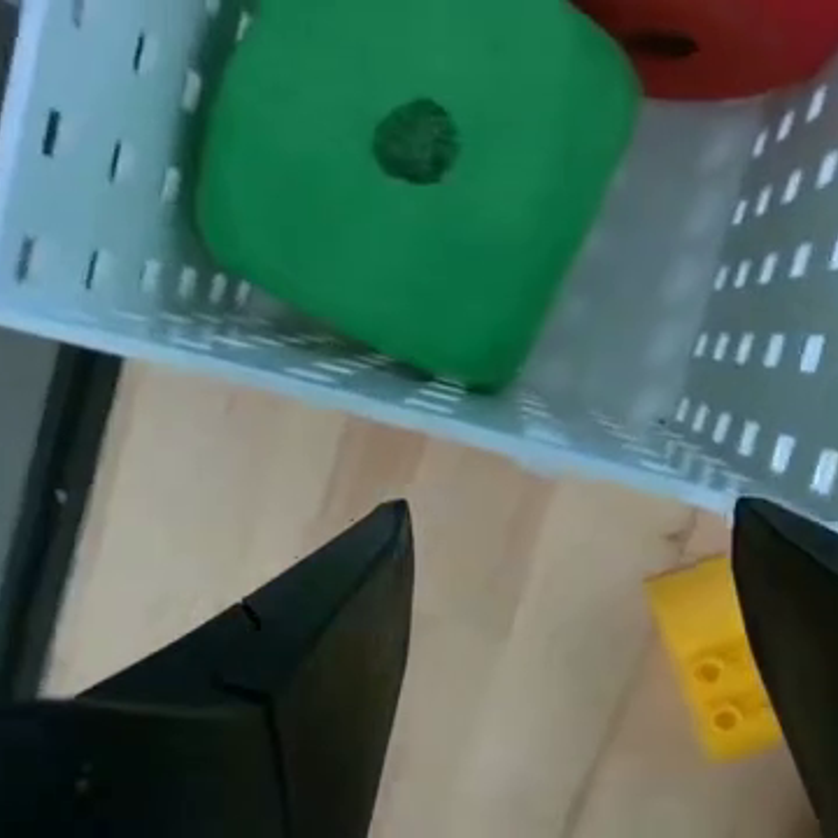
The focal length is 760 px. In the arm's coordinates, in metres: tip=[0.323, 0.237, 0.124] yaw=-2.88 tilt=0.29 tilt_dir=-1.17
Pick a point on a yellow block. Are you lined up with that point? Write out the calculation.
Yellow block: at (720, 664)
Spot straight below the gripper: (566, 448)
Offset right in the picture ≈ 0.046 m
Offset up in the picture ≈ -0.062 m
Picture right, in the arm's axes = (cos(yaw), sin(yaw)) = (cos(-2.88), sin(-2.88)) = (-0.966, -0.259)
Picture up, in the arm's axes = (-sin(yaw), cos(yaw)) = (0.259, -0.966)
Move = offset right · picture right + offset up · picture up = 0.046 · (-0.966, -0.259) + (-0.062) · (0.259, -0.966) = (-0.060, 0.048) m
Goal = tip + move = (0.323, 0.237) + (-0.060, 0.048) = (0.263, 0.285) m
Length of the move = √((-0.060)² + 0.048²) = 0.077 m
Lined up (within 0.02 m)? 0.077 ≥ 0.02, so no
